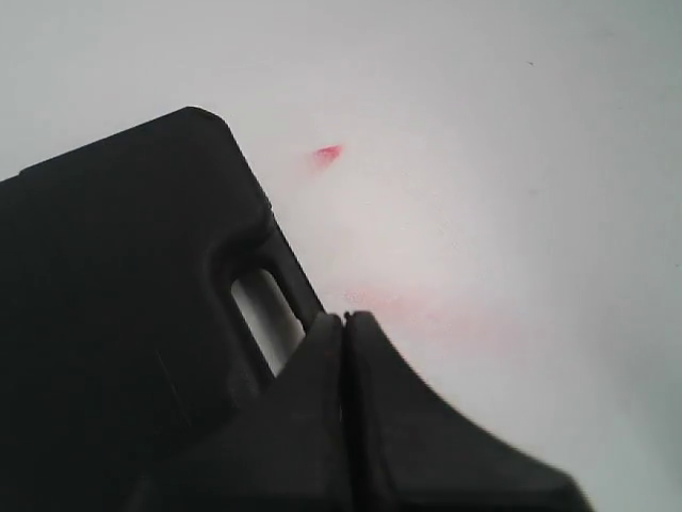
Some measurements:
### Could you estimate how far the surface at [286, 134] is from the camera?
34.5 cm.

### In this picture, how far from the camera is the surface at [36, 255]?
24.2 cm.

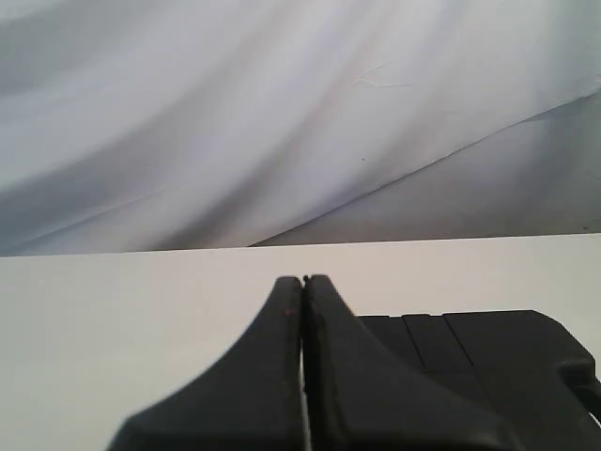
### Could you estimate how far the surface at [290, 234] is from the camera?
93.6 cm.

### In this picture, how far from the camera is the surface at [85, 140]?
77.0 cm.

